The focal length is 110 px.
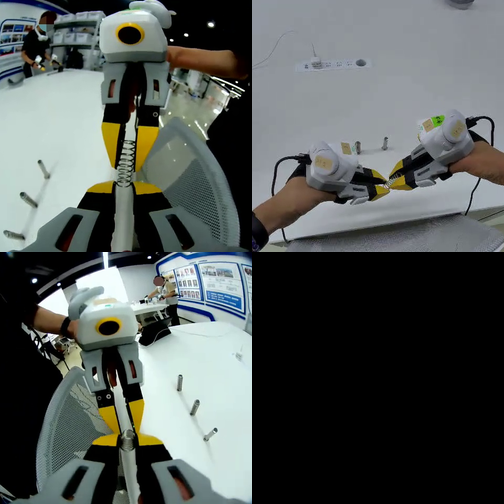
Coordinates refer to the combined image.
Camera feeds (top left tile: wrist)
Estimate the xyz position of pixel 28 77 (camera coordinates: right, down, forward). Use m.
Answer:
(-1.110, -0.573, 0.874)

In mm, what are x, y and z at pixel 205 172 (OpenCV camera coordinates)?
(153, 87, 166)

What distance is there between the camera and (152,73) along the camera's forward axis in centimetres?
12.1

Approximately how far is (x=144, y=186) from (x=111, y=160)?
43 mm

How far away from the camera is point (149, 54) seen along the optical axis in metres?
0.108

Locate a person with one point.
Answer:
(41,44)

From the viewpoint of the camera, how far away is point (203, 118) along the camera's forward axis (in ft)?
10.882

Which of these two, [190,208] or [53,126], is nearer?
[190,208]

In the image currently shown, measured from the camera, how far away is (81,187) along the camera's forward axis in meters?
0.209

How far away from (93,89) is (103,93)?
70.2 centimetres

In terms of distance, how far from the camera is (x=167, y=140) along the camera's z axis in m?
0.288

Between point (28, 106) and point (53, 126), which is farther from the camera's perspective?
point (28, 106)

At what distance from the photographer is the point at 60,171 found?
0.222 m

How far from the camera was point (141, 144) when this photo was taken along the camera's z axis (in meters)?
0.107

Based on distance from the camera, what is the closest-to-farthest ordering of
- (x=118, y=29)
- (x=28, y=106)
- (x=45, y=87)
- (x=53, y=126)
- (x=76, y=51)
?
1. (x=118, y=29)
2. (x=53, y=126)
3. (x=28, y=106)
4. (x=45, y=87)
5. (x=76, y=51)

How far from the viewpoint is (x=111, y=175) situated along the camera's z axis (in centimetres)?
25.4

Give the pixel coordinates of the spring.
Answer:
(126, 160)

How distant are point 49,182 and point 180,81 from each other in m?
6.297

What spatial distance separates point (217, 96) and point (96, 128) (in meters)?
5.762
